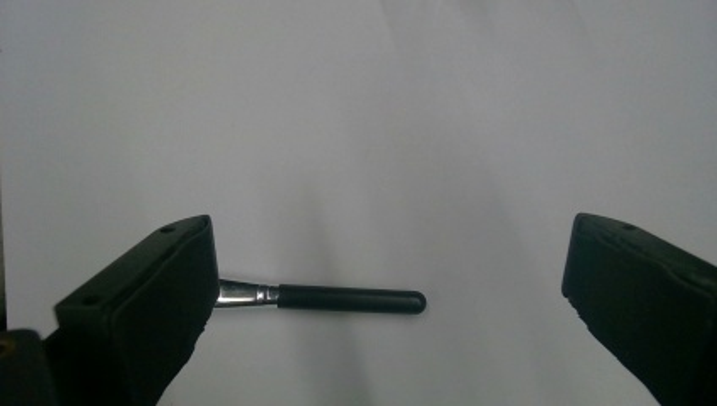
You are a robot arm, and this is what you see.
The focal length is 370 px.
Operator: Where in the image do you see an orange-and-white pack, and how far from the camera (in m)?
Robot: I can't see the orange-and-white pack here.
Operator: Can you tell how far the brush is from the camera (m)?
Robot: 0.182 metres
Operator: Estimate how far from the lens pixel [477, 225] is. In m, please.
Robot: 0.213 metres
